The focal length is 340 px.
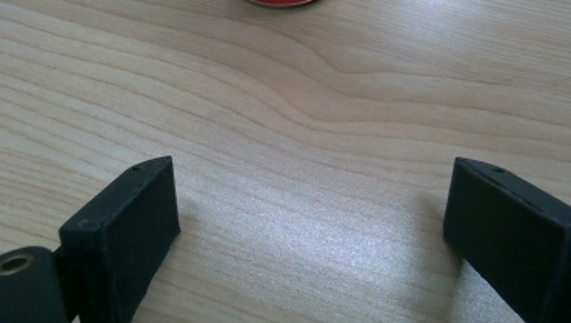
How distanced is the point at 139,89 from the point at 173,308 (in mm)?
80

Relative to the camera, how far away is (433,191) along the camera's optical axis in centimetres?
10.8

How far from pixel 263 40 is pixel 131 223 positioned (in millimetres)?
98

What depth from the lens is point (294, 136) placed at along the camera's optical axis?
0.385 feet

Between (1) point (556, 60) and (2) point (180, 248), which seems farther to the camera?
(1) point (556, 60)

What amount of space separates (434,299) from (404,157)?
4.5cm

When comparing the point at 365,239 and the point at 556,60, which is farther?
the point at 556,60

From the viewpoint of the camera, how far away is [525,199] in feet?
0.218

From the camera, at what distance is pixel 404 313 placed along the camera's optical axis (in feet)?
0.301

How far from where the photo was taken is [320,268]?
97 millimetres

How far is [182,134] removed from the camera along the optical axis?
117 mm

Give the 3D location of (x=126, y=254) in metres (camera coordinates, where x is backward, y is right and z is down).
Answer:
(-0.065, -0.031, 0.018)

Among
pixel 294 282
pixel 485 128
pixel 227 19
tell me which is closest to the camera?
pixel 294 282

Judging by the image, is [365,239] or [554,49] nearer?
[365,239]

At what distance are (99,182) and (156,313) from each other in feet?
0.152

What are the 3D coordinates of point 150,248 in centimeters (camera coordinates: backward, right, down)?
(-7.4, -3.0, 1.9)

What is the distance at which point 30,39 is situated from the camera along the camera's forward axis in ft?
0.454

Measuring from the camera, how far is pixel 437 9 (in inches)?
5.84

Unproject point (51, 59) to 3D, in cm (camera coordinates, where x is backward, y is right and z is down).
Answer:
(-13.3, -9.5, -4.2)

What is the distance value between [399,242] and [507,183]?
37 millimetres

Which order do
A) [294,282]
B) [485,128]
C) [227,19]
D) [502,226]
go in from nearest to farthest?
1. [502,226]
2. [294,282]
3. [485,128]
4. [227,19]

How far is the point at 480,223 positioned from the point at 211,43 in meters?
0.116

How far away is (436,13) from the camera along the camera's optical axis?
0.148m
